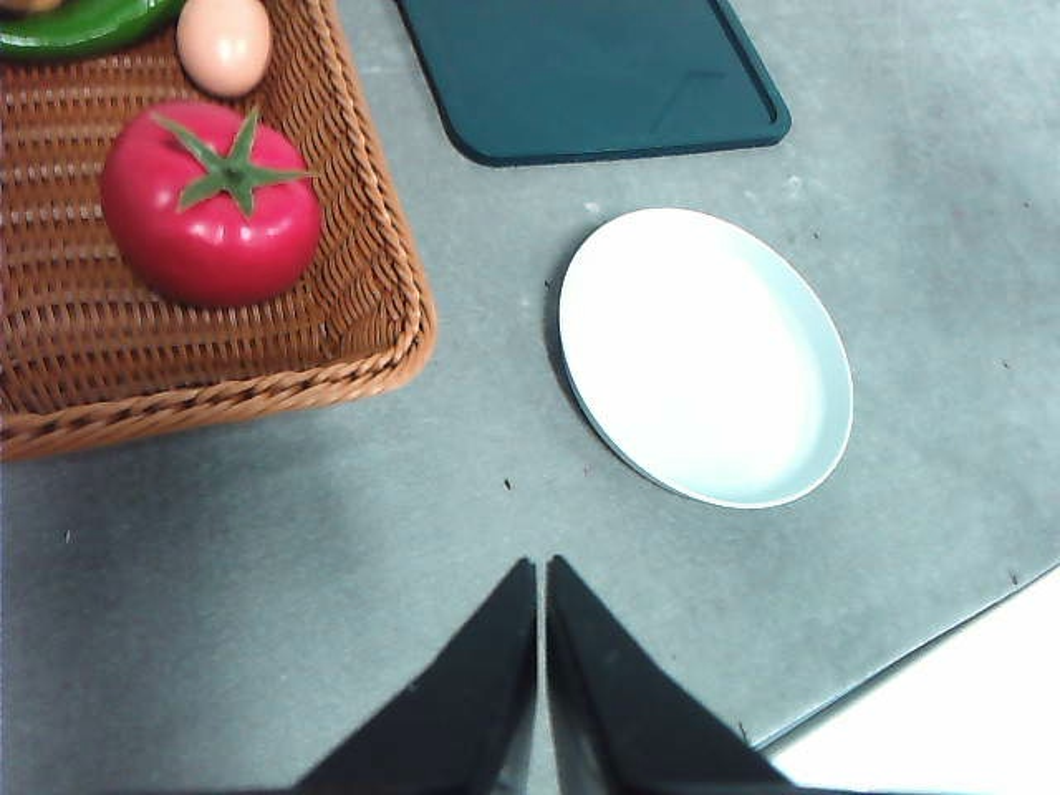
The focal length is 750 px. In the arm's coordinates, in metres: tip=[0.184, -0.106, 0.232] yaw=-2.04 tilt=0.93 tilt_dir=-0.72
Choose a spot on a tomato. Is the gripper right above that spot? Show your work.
Tomato: pixel (209, 202)
Spot straight below the gripper: (373, 733)
Offset right in the picture: about -0.091 m
Offset up in the picture: about 0.171 m
Picture right, in the arm's axes = (cos(yaw), sin(yaw)) = (cos(-2.04), sin(-2.04)) = (-0.452, -0.892)
Picture up, in the arm's axes = (-sin(yaw), cos(yaw)) = (0.892, -0.452)
Move = offset right * picture right + offset up * picture up = -0.091 * (-0.452, -0.892) + 0.171 * (0.892, -0.452) = (0.194, 0.004) m
Target = tip + move = (0.184, -0.106) + (0.194, 0.004) = (0.378, -0.102) m
Distance to move = sqrt(0.194^2 + 0.004^2) = 0.194 m
Lined up (within 0.02 m)? 0.194 >= 0.02, so no
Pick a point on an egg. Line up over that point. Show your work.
Egg: pixel (224, 43)
Spot straight below the gripper: (373, 733)
Offset right in the picture: about -0.109 m
Offset up in the picture: about 0.287 m
Picture right, in the arm's axes = (cos(yaw), sin(yaw)) = (cos(-2.04), sin(-2.04)) = (-0.452, -0.892)
Picture up, in the arm's axes = (-sin(yaw), cos(yaw)) = (0.892, -0.452)
Move = offset right * picture right + offset up * picture up = -0.109 * (-0.452, -0.892) + 0.287 * (0.892, -0.452) = (0.305, -0.032) m
Target = tip + move = (0.184, -0.106) + (0.305, -0.032) = (0.489, -0.138) m
Distance to move = sqrt(0.305^2 + (-0.032)^2) = 0.307 m
Lined up to begin with (within 0.02 m)? 0.307 >= 0.02, so no
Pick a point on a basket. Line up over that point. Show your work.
Basket: pixel (371, 315)
Spot straight below the gripper: (373, 733)
Offset right in the picture: about -0.025 m
Offset up in the picture: about 0.161 m
Picture right, in the arm's axes = (cos(yaw), sin(yaw)) = (cos(-2.04), sin(-2.04)) = (-0.452, -0.892)
Picture up, in the arm's axes = (-sin(yaw), cos(yaw)) = (0.892, -0.452)
Move = offset right * picture right + offset up * picture up = -0.025 * (-0.452, -0.892) + 0.161 * (0.892, -0.452) = (0.155, -0.050) m
Target = tip + move = (0.184, -0.106) + (0.155, -0.050) = (0.339, -0.156) m
Distance to move = sqrt(0.155^2 + (-0.050)^2) = 0.163 m
Lined up to begin with (within 0.02 m)? 0.163 >= 0.02, so no
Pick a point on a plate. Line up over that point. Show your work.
Plate: pixel (703, 353)
Spot straight below the gripper: (373, 733)
Offset right in the picture: about 0.167 m
Offset up in the picture: about 0.208 m
Picture right, in the arm's axes = (cos(yaw), sin(yaw)) = (cos(-2.04), sin(-2.04)) = (-0.452, -0.892)
Picture up, in the arm's axes = (-sin(yaw), cos(yaw)) = (0.892, -0.452)
Move = offset right * picture right + offset up * picture up = 0.167 * (-0.452, -0.892) + 0.208 * (0.892, -0.452) = (0.110, -0.243) m
Target = tip + move = (0.184, -0.106) + (0.110, -0.243) = (0.294, -0.349) m
Distance to move = sqrt(0.110^2 + (-0.243)^2) = 0.267 m
Lined up to begin with (within 0.02 m)? 0.267 >= 0.02, so no
